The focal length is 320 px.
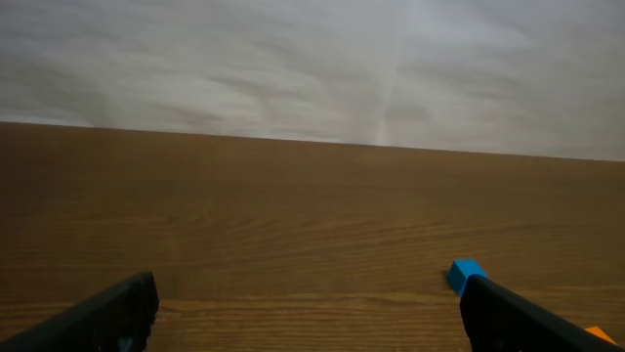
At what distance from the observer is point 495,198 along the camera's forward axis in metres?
0.55

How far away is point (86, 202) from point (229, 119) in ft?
0.96

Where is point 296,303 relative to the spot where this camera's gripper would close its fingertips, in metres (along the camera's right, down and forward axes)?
(-0.009, 0.086, 0.209)

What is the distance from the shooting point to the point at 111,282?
0.984 ft

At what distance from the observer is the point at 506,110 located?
2.236 ft

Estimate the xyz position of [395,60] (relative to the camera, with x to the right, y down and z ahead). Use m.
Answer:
(0.169, -0.220, 0.595)

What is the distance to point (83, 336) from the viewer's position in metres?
0.07

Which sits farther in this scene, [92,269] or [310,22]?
[310,22]

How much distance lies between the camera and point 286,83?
593 mm

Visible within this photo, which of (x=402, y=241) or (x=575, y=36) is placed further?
(x=575, y=36)

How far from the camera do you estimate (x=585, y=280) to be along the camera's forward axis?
1.265 ft

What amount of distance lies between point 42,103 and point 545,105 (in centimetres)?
99.7

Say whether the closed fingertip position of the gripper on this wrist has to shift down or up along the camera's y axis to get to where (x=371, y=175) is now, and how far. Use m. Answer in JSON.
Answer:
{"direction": "up", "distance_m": 0.038}

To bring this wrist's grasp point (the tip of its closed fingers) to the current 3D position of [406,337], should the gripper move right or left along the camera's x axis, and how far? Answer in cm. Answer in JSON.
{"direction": "right", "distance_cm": 9.2}

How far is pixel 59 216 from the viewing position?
37.0 centimetres

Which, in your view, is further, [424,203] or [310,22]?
[310,22]

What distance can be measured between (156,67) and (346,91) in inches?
13.61

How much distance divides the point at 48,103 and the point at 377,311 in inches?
25.05

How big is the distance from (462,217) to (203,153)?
17.15 inches

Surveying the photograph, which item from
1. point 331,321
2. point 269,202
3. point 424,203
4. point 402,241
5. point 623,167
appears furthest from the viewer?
point 623,167

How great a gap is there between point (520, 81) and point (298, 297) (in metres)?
0.65

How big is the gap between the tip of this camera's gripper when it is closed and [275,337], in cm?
20.5

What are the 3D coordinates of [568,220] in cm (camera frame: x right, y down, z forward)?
(42.6, 7.1, 50.8)

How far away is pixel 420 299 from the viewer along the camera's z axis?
32.7cm

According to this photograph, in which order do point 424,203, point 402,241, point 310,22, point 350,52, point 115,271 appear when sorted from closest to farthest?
point 115,271 < point 402,241 < point 424,203 < point 310,22 < point 350,52

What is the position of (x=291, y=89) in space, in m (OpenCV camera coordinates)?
(-0.026, -0.165, 0.600)

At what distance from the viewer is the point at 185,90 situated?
1.889ft
